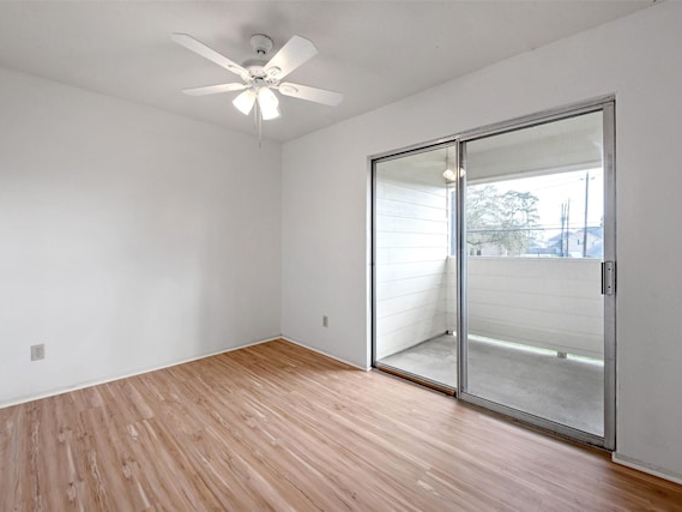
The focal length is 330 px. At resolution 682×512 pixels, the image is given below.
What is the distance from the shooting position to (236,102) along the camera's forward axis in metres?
2.27

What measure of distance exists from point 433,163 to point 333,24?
1.46 m

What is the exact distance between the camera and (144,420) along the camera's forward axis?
2.34m

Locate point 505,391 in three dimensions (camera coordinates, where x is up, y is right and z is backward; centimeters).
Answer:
(-102, 125, -244)

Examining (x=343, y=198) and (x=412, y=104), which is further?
(x=343, y=198)

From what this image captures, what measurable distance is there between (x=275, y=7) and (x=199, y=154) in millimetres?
2077

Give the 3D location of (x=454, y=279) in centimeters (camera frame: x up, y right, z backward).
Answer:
(-20, 95, -270)

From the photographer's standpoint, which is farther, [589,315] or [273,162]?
[273,162]

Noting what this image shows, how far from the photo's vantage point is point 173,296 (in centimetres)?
340

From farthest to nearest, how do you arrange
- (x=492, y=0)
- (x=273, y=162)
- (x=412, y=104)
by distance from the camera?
(x=273, y=162), (x=412, y=104), (x=492, y=0)

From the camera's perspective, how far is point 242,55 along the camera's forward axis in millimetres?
2302

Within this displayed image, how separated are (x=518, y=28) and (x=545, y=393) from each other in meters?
2.43

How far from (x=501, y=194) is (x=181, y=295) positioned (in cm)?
319

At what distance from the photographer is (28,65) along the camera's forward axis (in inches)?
97.3

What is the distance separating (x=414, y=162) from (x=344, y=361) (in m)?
2.18

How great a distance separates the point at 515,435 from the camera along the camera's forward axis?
2.11 meters

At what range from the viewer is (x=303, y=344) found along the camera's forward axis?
398 cm

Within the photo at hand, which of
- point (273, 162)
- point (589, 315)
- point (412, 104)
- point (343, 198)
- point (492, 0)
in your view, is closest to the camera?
point (492, 0)

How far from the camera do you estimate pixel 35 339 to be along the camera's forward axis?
8.70 feet

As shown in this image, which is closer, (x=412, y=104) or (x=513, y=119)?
(x=513, y=119)

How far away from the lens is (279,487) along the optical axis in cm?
170

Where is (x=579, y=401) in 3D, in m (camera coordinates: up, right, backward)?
(-0.96, 1.59, -2.13)

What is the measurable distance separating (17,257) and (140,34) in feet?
6.35
